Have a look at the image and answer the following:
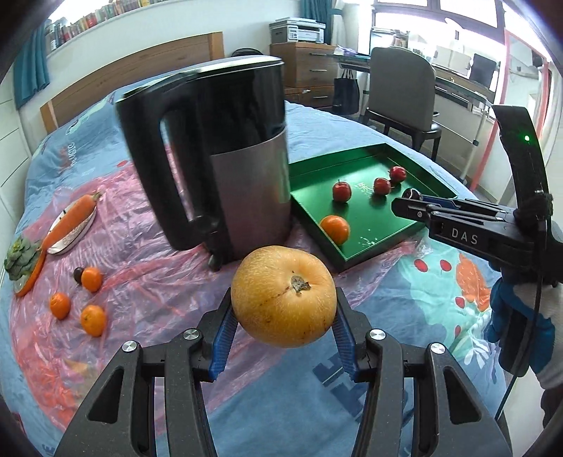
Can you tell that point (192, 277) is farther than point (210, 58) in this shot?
No

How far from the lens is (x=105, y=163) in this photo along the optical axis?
20.93 inches

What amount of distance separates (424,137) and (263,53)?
1.512m

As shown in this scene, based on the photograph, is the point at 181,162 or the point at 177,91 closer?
the point at 177,91

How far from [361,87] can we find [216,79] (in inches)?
78.99

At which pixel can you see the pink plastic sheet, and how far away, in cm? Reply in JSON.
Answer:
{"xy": [147, 266], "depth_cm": 26.7}

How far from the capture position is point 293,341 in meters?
0.088

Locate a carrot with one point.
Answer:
[70,219]

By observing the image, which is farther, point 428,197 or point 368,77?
point 368,77

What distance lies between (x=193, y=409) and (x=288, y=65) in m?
1.969

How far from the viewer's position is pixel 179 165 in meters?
0.181

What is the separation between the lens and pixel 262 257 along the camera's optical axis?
10.0 centimetres

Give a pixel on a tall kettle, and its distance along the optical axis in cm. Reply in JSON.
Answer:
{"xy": [218, 158], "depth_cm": 17.6}

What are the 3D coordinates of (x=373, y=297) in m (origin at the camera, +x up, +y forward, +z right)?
(-0.071, 0.229, 0.106)

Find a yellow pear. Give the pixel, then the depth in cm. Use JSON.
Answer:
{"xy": [283, 295], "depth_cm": 8.7}

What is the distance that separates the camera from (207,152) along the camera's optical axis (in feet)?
0.555

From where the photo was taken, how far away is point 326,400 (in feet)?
0.543

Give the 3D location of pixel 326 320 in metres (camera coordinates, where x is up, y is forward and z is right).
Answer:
(-0.038, 0.091, 0.020)

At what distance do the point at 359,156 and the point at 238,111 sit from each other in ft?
1.176

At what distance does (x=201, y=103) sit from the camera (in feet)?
0.442

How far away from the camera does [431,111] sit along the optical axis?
2.622 feet
